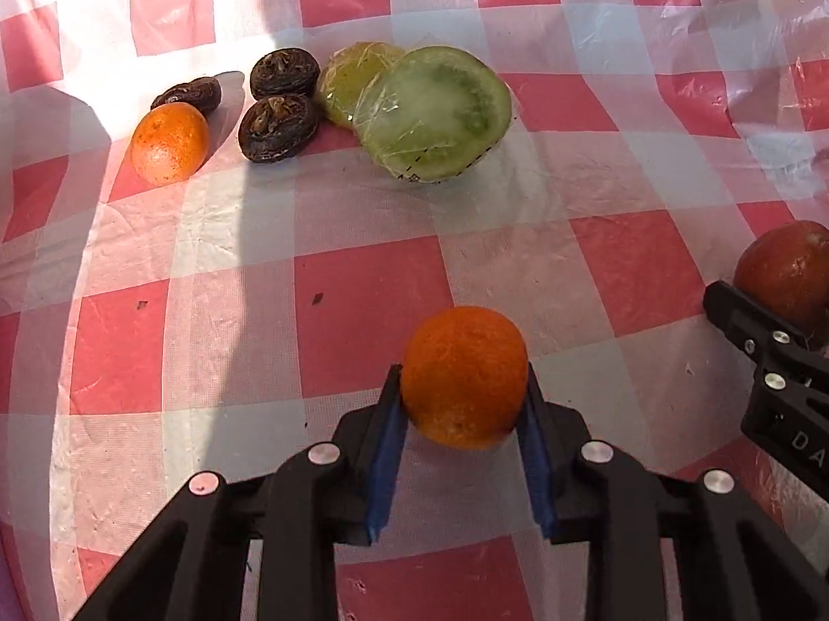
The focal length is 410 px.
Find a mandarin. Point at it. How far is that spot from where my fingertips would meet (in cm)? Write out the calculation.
Where the fingertips would meet: pixel (461, 383), depth: about 13.1 cm
Mandarin: pixel (463, 376), depth: about 9.6 cm
Forward = object depth - fingertip depth = 9.6 - 13.1 = -3.5 cm
Right of the fingertips: about 0.0 cm
Down from the fingertips: about -1.1 cm
Distance = sqrt(forward^2 + right^2 + down^2) = sqrt((-3.5)^2 + 0.0^2 + (-1.1)^2) = 3.7 cm
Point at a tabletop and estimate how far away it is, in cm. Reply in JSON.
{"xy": [631, 158], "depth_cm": 19.6}
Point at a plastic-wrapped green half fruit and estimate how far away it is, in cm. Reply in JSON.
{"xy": [434, 113], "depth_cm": 14.9}
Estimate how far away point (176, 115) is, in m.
0.140
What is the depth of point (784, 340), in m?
0.105
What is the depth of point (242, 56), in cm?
19.5
